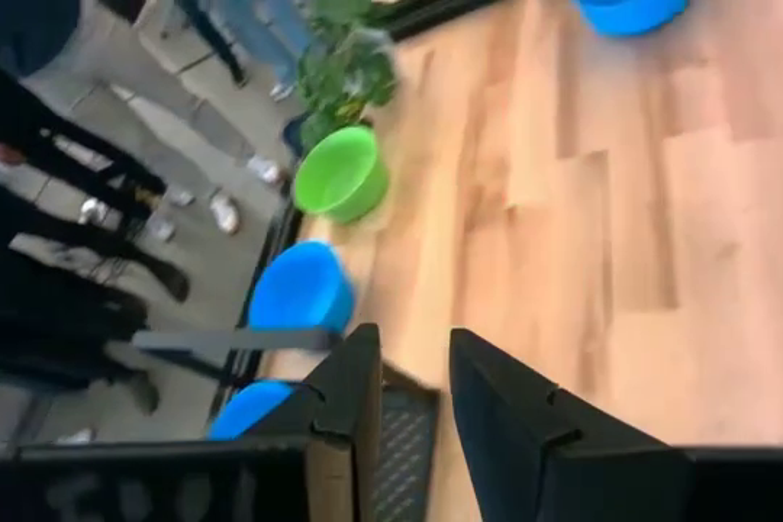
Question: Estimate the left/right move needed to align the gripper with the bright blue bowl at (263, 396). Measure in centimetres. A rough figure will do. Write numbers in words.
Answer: Twelve centimetres left.

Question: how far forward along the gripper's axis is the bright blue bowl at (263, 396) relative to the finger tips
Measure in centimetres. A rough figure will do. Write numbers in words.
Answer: Twenty-eight centimetres.

